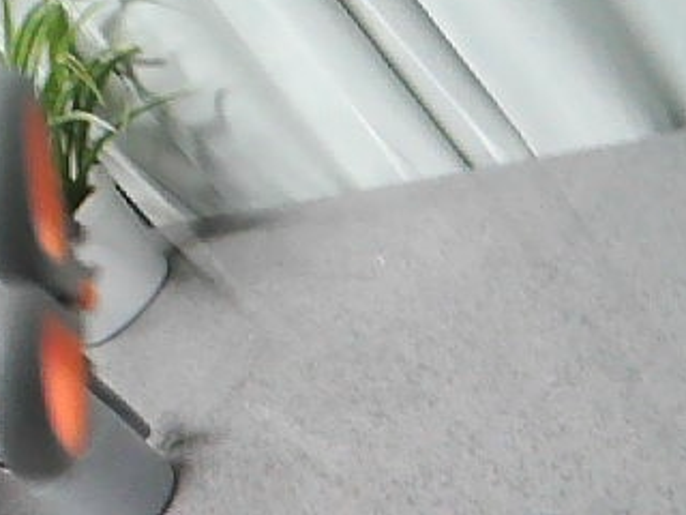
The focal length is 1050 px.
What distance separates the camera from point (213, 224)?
1.233 metres

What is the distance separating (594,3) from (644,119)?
3.42 inches

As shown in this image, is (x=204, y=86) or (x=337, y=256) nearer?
(x=337, y=256)

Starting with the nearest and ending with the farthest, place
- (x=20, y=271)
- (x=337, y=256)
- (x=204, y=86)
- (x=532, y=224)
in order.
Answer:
(x=20, y=271) < (x=532, y=224) < (x=337, y=256) < (x=204, y=86)

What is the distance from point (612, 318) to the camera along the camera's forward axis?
61.3 centimetres

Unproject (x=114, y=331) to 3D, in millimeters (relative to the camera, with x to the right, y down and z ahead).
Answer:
(-252, 81, 1138)

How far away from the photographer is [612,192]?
72.0 centimetres

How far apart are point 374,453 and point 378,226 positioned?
30.0 centimetres

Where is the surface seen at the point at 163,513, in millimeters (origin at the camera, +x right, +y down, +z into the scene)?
(-134, 192, 770)

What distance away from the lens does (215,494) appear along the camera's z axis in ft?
2.435

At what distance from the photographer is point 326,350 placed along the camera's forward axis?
2.630 ft

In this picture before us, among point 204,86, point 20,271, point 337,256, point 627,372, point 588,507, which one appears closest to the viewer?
point 20,271

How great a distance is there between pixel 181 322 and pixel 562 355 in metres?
0.524

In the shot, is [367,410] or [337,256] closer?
[367,410]

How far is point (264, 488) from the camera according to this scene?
705 millimetres

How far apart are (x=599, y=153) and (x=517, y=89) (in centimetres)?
7.4

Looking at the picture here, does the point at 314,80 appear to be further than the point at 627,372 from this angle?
Yes

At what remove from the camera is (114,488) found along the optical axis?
2.422ft

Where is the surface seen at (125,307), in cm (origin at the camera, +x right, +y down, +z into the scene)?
(-23.8, 5.5, 113.4)

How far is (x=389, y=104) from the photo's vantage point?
878mm

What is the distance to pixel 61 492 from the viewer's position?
28.66 inches

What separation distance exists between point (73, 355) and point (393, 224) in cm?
68.1

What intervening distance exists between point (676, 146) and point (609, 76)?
68mm
